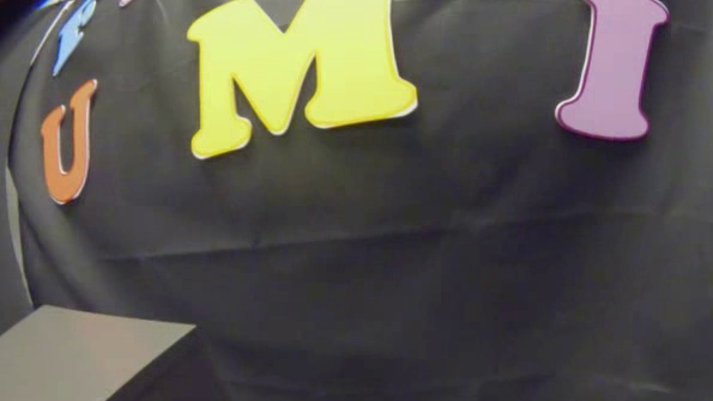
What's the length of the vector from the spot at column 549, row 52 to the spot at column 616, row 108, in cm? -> 12.3 cm.
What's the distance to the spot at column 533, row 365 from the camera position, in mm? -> 538 mm.
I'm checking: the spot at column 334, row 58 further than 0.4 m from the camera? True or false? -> True.
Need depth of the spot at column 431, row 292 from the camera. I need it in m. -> 0.552 m.
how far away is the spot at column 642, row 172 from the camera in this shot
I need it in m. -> 0.432 m.
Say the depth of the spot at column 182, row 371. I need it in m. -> 0.230 m.
